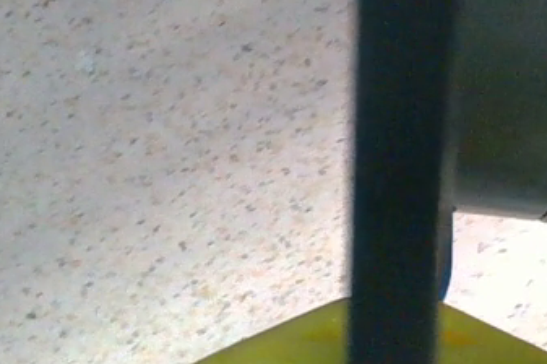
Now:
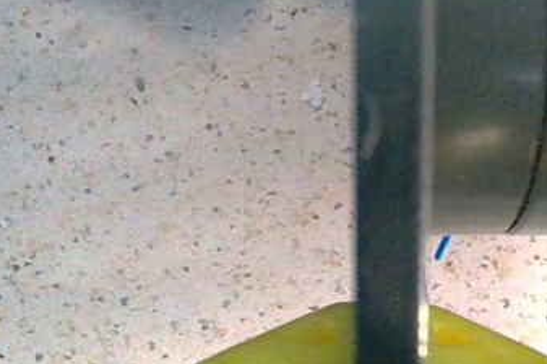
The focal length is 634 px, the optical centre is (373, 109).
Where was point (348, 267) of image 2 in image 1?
[156, 183]
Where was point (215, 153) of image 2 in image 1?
[22, 133]
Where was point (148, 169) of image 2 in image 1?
out of view
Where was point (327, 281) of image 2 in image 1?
[144, 199]
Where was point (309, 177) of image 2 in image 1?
[103, 127]
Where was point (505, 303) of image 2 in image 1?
[285, 171]
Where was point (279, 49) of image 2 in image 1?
[44, 36]
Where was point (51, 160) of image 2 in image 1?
out of view
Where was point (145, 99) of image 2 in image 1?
out of view
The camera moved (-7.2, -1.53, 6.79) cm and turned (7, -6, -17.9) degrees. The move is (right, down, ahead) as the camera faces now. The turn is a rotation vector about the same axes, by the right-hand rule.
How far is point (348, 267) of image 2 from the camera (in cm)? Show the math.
In image 1: (156, 183)
Lens distortion: small
With the camera's turn undone = (156, 183) rotated by (-7, 6, 17.9) degrees = (200, 198)
Disparity in x = 200 - 348 = -148 px
Pixels from centre = 200 - 373 = -173 px
Depth = (focal length × move right - pixels from centre × move ahead) / disparity = (634 × (-7.2) - (-173) × 6.79) / (-148) = (-4564.8 - (-1174.67)) / (-148) = -3390.13 / (-148) = 22.9 cm
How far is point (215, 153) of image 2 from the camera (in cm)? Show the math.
In image 1: (22, 133)
Lens distortion: small
With the camera's turn undone = (22, 133) rotated by (-7, 6, 17.9) degrees = (100, 112)
Disparity in x = 100 - 215 = -115 px
Pixels from centre = 100 - 373 = -273 px
Depth = (focal length × move right - pixels from centre × move ahead) / disparity = (634 × (-7.2) - (-273) × 6.79) / (-115) = (-4564.8 - (-1853.67)) / (-115) = -2711.13 / (-115) = 23.6 cm
